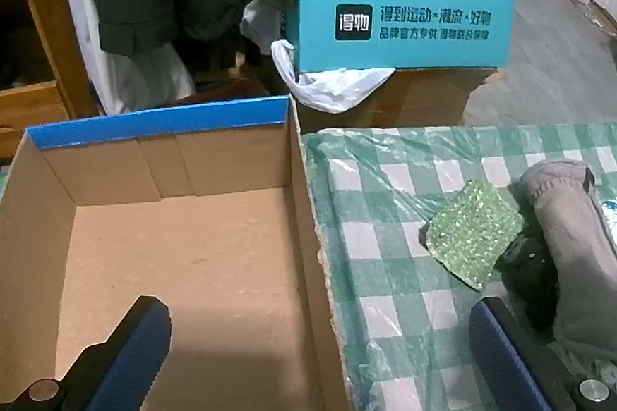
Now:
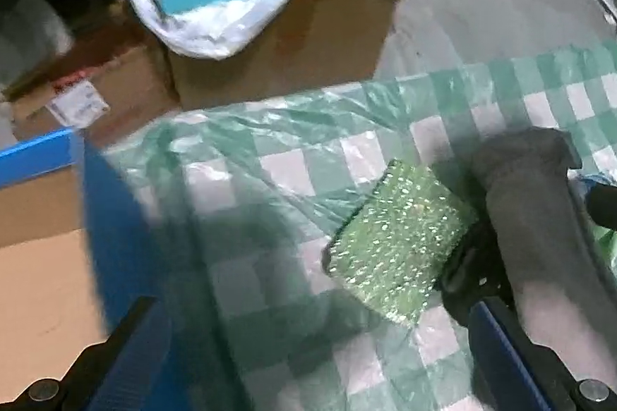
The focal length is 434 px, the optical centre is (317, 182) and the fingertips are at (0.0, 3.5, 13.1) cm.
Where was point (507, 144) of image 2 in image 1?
[549, 169]
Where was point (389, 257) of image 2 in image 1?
[466, 239]
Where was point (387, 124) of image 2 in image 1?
[467, 157]
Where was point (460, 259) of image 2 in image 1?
[516, 244]
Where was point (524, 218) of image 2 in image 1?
[561, 212]
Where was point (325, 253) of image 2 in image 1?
[421, 231]
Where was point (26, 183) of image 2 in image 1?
[236, 131]
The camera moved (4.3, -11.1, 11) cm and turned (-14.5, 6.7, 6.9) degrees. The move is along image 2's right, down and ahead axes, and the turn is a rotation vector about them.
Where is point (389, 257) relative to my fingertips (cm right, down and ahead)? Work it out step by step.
Match in image 1: (466, 239)
Lens distortion: small
Without the rotation = (466, 239) rotated by (14.5, -6.7, -6.9) degrees = (411, 114)
Parallax in y = 114 − 257 = -143 px
Pixels from centre = 114 − 182 = -68 px
Depth = (focal length × move down − pixels from centre × move ahead) ÷ parallax = (434 × (-11.1) − (-68) × 11) ÷ (-143) = (-4817.4 − (-748)) ÷ (-143) = -4069.4 ÷ (-143) = 28.5 cm
Right of the camera = (x − centre x) × depth ÷ focal length = (389 − 317) × 28.5 ÷ 434 = 4.7 cm
Down from the camera = (y − centre y) × depth ÷ focal length = (257 − 182) × 28.5 ÷ 434 = 4.9 cm
Offset = (right, down, depth) − fingertips = (4.7, 4.9, 28.5) − (0.0, 3.5, 13.1) = (4.7, 1.4, 15.4) cm
Is that point where the fingertips would close? no
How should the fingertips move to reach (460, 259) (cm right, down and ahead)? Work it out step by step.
Match in image 1: (516, 244)
Lens distortion: large, but it mostly cancels out here
Without the rotation = (516, 244) rotated by (14.5, -6.7, -6.9) degrees = (457, 113)
Parallax in y = 113 − 259 = -146 px
Pixels from centre = 113 − 182 = -69 px
Depth = (focal length × move down − pixels from centre × move ahead) ÷ parallax = (434 × (-11.1) − (-69) × 11) ÷ (-146) = (-4817.4 − (-759)) ÷ (-146) = -4058.4 ÷ (-146) = 27.8 cm
Right of the camera ≈ 9.6 cm
Down from the camera ≈ 5.2 cm
Offset = (right, down, depth) − fingertips = (9.6, 5.2, 27.8) − (0.0, 3.5, 13.1) = (9.6, 1.7, 14.7) cm
Is that point where the fingertips would close? no
